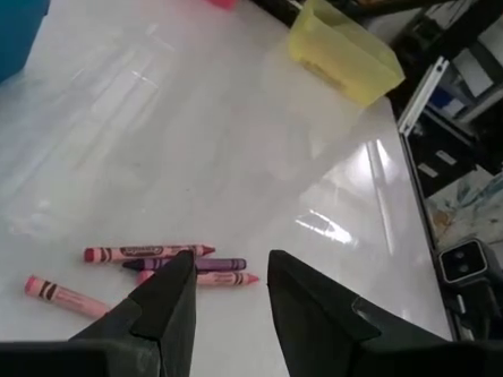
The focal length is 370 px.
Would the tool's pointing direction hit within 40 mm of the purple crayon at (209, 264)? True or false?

false

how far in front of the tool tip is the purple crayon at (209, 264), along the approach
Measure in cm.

12.8 cm

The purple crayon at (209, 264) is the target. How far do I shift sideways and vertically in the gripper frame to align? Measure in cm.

left by 0.3 cm; down by 6.9 cm

